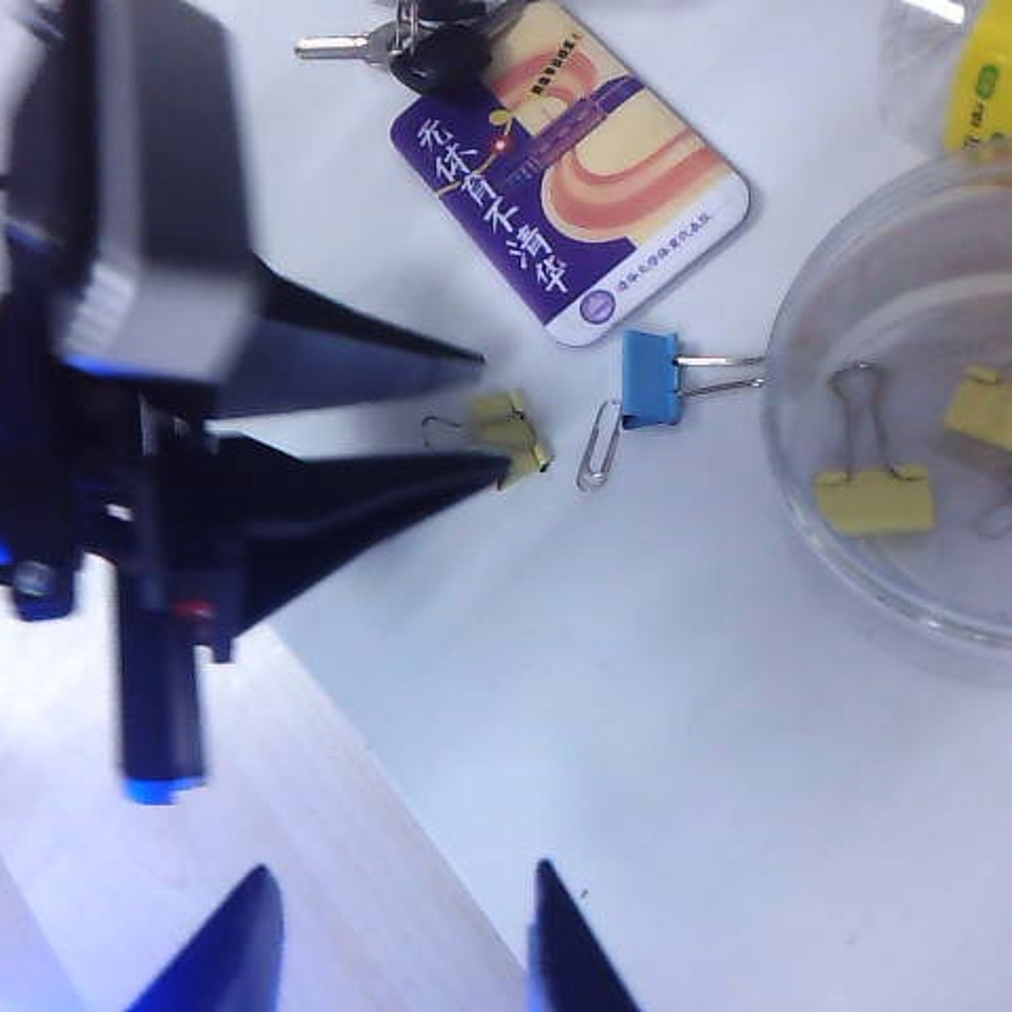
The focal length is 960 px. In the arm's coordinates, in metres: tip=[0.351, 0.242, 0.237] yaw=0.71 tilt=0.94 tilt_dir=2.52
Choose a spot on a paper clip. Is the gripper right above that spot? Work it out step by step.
Paper clip: pixel (884, 500)
Going straight down, the gripper lands at: (662, 870)
Offset right in the picture ≈ 0.058 m
Offset up in the picture ≈ 0.083 m
Picture right, in the arm's axes = (cos(yaw), sin(yaw)) = (cos(0.71), sin(0.71)) = (0.758, 0.652)
Picture up, in the arm's axes = (-sin(yaw), cos(yaw)) = (-0.652, 0.758)
Move = offset right * picture right + offset up * picture up = 0.058 * (0.758, 0.652) + 0.083 * (-0.652, 0.758) = (-0.010, 0.101) m
Goal = tip + move = (0.351, 0.242) + (-0.010, 0.101) = (0.341, 0.343) m
Distance to move = sqrt((-0.010)^2 + 0.101^2) = 0.101 m
Lined up (within 0.02 m)? 0.101 >= 0.02, so no
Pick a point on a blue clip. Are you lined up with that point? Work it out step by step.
Blue clip: pixel (650, 401)
Going straight down, the gripper lands at: (662, 870)
Offset right in the picture ≈ 0.002 m
Offset up in the picture ≈ 0.118 m
Picture right, in the arm's axes = (cos(yaw), sin(yaw)) = (cos(0.71), sin(0.71)) = (0.758, 0.652)
Picture up, in the arm's axes = (-sin(yaw), cos(yaw)) = (-0.652, 0.758)
Move = offset right * picture right + offset up * picture up = 0.002 * (0.758, 0.652) + 0.118 * (-0.652, 0.758) = (-0.075, 0.091) m
Goal = tip + move = (0.351, 0.242) + (-0.075, 0.091) = (0.276, 0.333) m
Distance to move = sqrt((-0.075)^2 + 0.091^2) = 0.118 m
Lined up (within 0.02 m)? 0.118 >= 0.02, so no
